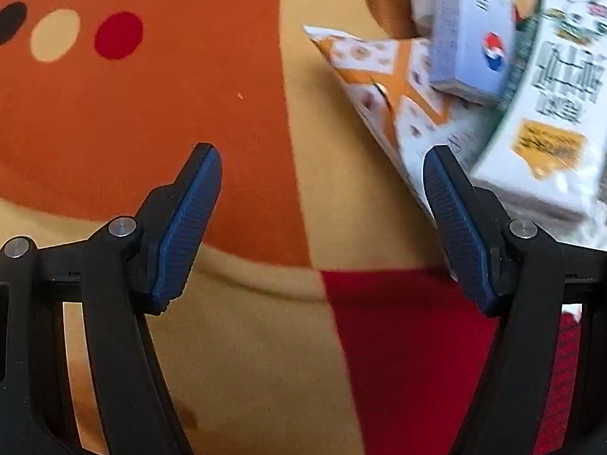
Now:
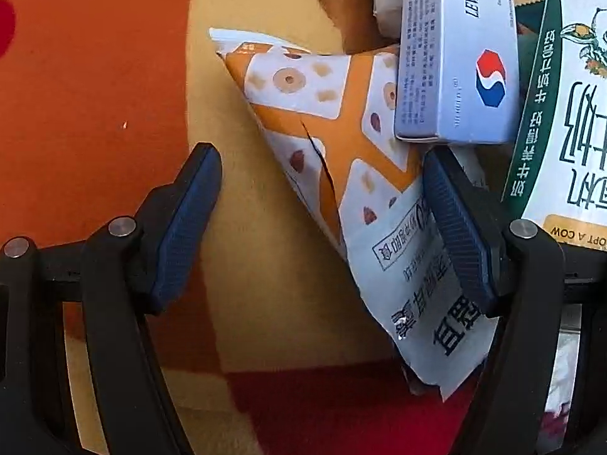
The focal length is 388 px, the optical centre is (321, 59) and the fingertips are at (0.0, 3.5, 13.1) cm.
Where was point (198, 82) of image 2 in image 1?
[290, 70]
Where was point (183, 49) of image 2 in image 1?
[278, 50]
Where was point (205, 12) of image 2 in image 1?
[291, 24]
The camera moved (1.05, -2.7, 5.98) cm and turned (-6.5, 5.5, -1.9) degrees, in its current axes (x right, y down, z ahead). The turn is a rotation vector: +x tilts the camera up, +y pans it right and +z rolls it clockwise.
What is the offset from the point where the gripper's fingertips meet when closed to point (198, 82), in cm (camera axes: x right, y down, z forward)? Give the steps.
In image 1: (290, 70)
Lens distortion: small
Corrected for the turn = (290, 70) rotated by (6.5, -5.5, 1.9) degrees = (252, 24)
Disparity in y = 24 - 82 = -58 px
Pixels from centre = 24 - 59 = -35 px
Depth = (focal length * move down - pixels from centre * move ahead) / disparity = (388 * (-2.7) - (-35) * 5.98) / (-58) = (-1047.6 - (-209.3)) / (-58) = -838.3 / (-58) = 14.5 cm
Right of the camera ≈ -4.8 cm
Down from the camera ≈ 0.9 cm
Offset = (right, down, depth) - fingertips = (-4.8, 0.9, 14.5) - (0.0, 3.5, 13.1) = (-4.8, -2.6, 1.4) cm
Between the fingers? no
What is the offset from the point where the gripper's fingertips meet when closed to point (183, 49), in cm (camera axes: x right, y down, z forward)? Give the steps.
In image 1: (278, 50)
Lens distortion: too large to triangulate
Depth by eye ≈ 14.0 cm
Right of the camera ≈ -5.2 cm
Down from the camera ≈ -0.4 cm
Offset = (right, down, depth) - fingertips = (-5.2, -0.4, 14.0) - (0.0, 3.5, 13.1) = (-5.2, -3.9, 0.9) cm
Between the fingers? no
